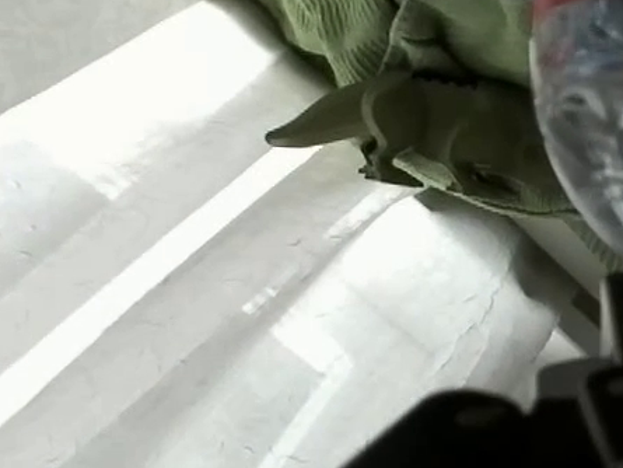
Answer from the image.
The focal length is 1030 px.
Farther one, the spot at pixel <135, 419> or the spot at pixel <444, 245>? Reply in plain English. the spot at pixel <444, 245>
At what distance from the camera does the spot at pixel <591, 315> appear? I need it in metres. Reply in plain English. I'd say 0.605 m.
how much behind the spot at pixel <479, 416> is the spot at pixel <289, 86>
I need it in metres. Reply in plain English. It's 0.457 m deeper.
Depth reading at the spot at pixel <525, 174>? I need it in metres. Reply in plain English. About 0.491 m from the camera.
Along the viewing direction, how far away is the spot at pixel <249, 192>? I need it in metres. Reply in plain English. About 0.509 m.
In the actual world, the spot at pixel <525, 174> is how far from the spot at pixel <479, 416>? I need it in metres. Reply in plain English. Somewhere around 0.386 m.
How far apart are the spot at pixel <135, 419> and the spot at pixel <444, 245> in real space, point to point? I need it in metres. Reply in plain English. The distance is about 0.213 m.
